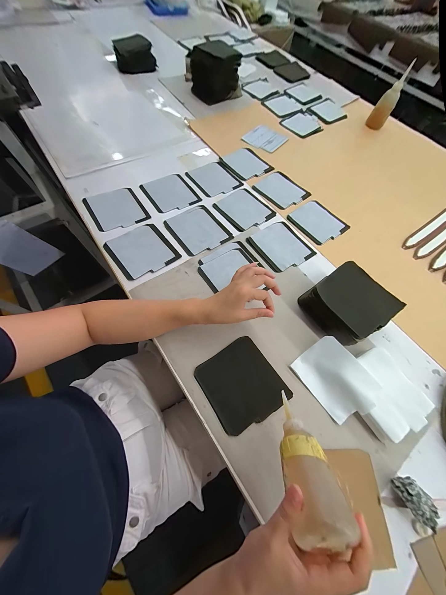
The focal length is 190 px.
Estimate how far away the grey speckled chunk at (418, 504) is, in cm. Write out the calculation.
Edge pixels: (394, 477), (435, 533)
Real span ≈ 10.6 cm
Apparent span = √((435 - 394)² + (533 - 477)²) = 69 px
Depth = focal length · real span / apparent span = 190 · 10.6 / 69 = 29.2 cm
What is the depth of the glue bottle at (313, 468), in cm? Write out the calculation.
Edge pixels: (282, 390), (333, 553)
Real span ≈ 23.0 cm
Apparent span = √((333 - 282)² + (553 - 390)²) = 171 px
Depth = focal length · real span / apparent span = 190 · 23.0 / 171 = 25.6 cm
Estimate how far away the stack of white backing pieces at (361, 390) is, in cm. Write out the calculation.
Edge pixels: (320, 339), (405, 436)
Real span ≈ 24.0 cm
Apparent span = √((405 - 320)² + (436 - 339)²) = 129 px
Depth = focal length · real span / apparent span = 190 · 24.0 / 129 = 35.3 cm
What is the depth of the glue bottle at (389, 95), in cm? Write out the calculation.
Edge pixels: (416, 58), (370, 129)
Real span ≈ 30.7 cm
Apparent span = √((416 - 370)² + (129 - 58)²) = 85 px
Depth = focal length · real span / apparent span = 190 · 30.7 / 85 = 68.6 cm
